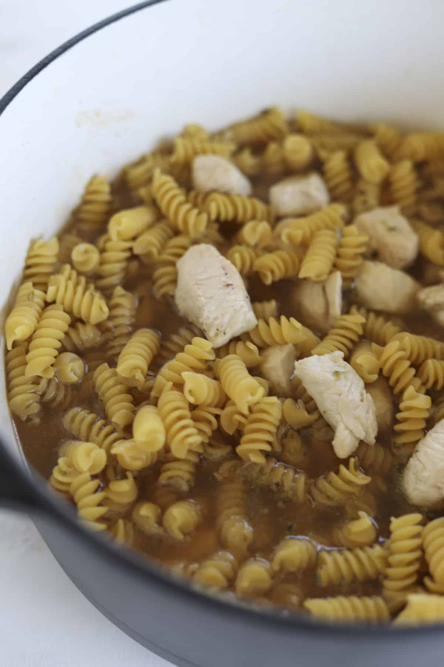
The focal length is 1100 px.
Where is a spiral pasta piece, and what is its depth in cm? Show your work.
Location: (403, 557)
Edges: (394, 607), (410, 514)
Apparent span = √((410 − 394)² + (607 − 514)²) = 94 px
Actual span ≈ 3.3 cm
Distance = focal length × actual span / apparent span = 1100 × 3.3 / 94 = 38.6 cm
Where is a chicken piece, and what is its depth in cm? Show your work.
Location: (339, 400)
Edges: (314, 355), (367, 443)
Apparent span = √((367 − 314)² + (443 − 355)²) = 103 px
Actual span ≈ 3.9 cm
Distance = focal length × actual span / apparent span = 1100 × 3.9 / 103 = 41.7 cm
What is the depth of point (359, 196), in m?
0.519
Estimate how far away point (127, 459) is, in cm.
39.9
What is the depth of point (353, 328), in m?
0.446
